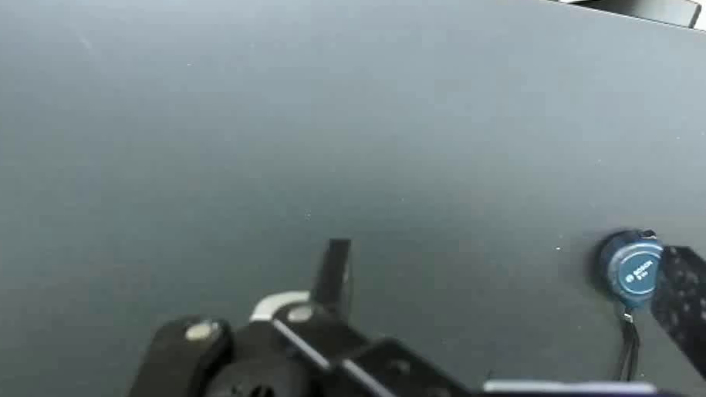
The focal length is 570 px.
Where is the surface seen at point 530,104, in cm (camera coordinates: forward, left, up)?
(49.1, -15.8, 8.4)

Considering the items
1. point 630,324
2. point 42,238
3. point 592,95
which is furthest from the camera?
point 42,238

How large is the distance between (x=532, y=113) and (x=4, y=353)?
0.60m

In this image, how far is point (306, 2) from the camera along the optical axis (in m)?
0.50

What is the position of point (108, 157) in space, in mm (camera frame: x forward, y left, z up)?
(561, 231, 39)

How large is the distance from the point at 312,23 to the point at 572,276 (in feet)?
1.10

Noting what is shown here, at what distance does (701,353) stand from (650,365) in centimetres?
47.9

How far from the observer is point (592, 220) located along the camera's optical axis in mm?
509

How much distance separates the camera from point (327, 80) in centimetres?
51.3

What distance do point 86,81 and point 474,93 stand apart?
14.00 inches

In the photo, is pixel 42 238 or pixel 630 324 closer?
pixel 630 324

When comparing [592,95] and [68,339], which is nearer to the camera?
[592,95]

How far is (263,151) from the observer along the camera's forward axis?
1.765 ft

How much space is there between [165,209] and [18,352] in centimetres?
24.0

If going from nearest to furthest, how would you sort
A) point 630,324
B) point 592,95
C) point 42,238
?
point 592,95, point 630,324, point 42,238

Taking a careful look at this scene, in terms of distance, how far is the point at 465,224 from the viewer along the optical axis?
52.8 centimetres

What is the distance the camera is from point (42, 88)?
552 millimetres

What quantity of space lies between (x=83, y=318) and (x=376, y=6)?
434mm

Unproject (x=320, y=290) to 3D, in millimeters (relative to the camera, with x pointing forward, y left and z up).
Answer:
(129, 7, -21)

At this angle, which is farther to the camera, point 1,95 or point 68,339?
point 68,339

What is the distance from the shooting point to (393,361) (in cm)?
9.3

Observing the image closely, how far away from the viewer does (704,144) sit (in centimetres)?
47.8

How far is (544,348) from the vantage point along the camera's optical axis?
549mm
